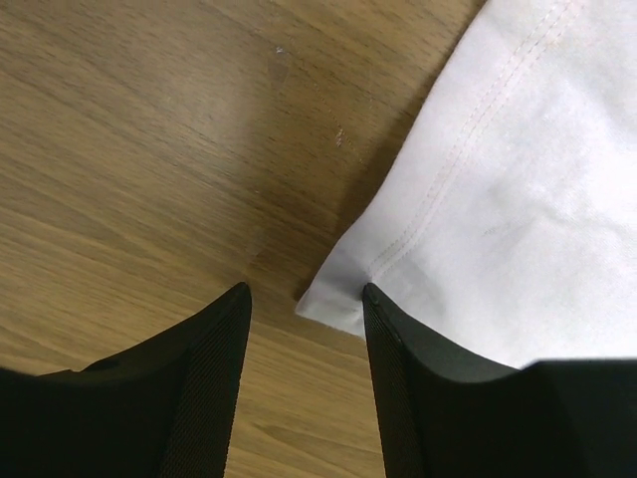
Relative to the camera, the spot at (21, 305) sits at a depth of 16.1cm.
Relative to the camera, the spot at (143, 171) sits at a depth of 13.0cm.
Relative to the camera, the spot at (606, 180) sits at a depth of 12.5cm.
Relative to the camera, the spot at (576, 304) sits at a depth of 15.1cm.
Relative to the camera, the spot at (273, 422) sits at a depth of 19.4cm.
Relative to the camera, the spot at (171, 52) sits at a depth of 11.2cm.
